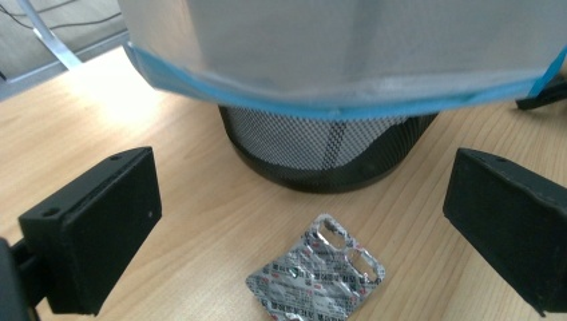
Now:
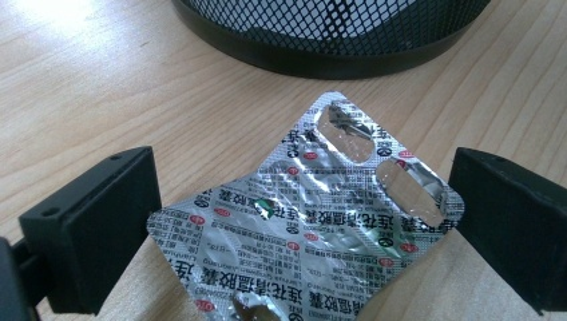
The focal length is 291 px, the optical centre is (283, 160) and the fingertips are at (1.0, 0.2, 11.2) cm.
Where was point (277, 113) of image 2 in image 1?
[297, 215]
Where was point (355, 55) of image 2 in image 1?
[340, 179]
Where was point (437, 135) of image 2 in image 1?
[386, 226]
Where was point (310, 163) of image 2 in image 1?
[315, 249]
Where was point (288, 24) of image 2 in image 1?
[301, 160]
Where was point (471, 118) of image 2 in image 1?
[405, 214]
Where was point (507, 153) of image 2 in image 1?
[424, 236]
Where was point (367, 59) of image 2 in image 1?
[345, 183]
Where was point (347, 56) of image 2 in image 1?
[334, 183]
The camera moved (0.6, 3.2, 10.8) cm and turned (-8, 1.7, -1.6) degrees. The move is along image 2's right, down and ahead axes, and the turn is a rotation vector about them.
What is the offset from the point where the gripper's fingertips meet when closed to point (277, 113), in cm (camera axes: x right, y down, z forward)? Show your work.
Match in image 1: (297, 215)
Lens distortion: small
Corrected for the turn = (297, 215) rotated by (8, -1.7, 1.6) degrees = (287, 174)
Disparity in y = 174 − 113 = 61 px
Pixels from centre = 174 − 160 = 14 px
Depth = (focal length × move down − pixels from centre × move ahead) / disparity = (291 × 3.2 − 14 × 10.8) / 61 = (931.2 − 151.2) / 61 = 780 / 61 = 12.8 cm
Right of the camera = (x − centre x) × depth / focal length = (277 − 283) × 12.8 / 291 = -0.3 cm
Down from the camera = (y − centre y) × depth / focal length = (113 − 160) × 12.8 / 291 = -2.1 cm
Offset = (right, down, depth) − fingertips = (-0.3, -2.1, 12.8) − (1.0, 0.2, 11.2) = (-1.3, -2.3, 1.6) cm
Between the fingers? no
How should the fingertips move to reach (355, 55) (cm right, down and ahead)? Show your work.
Match in image 1: (340, 179)
Lens distortion: small
Corrected for the turn = (340, 179) rotated by (8, -1.7, 1.6) degrees = (331, 140)
Disparity in y = 140 − 55 = 85 px
Pixels from centre = 140 − 160 = -20 px
Depth = (focal length × move down − pixels from centre × move ahead) / disparity = (291 × 3.2 − (-20) × 10.8) / 85 = (931.2 − (-216)) / 85 = 1147.2 / 85 = 13.5 cm
Right of the camera = (x − centre x) × depth / focal length = (355 − 283) × 13.5 / 291 = 3.3 cm
Down from the camera = (y − centre y) × depth / focal length = (55 − 160) × 13.5 / 291 = -4.9 cm
Offset = (right, down, depth) − fingertips = (3.3, -4.9, 13.5) − (1.0, 0.2, 11.2) = (2.3, -5.1, 2.3) cm
Between the fingers? no
